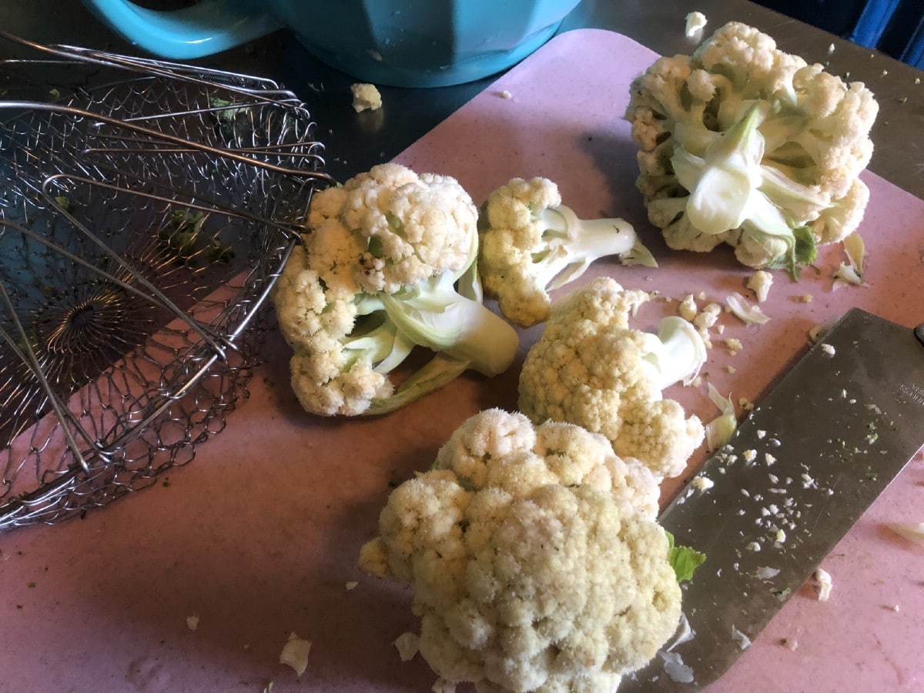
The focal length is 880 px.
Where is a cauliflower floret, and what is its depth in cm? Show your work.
Location: (751, 149)
Edge pixels: (631, 85), (864, 209)
Size in pixels = sqrt((864 - 631)^2 + (209 - 85)^2) = 264 px
Actual size: about 11.0 cm
Distance from the camera = focal length * actual size / size in pixels = 880 * 11.0 / 264 = 36.7 cm
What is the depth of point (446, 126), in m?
0.425
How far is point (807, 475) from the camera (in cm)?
33.9
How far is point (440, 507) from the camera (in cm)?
29.5
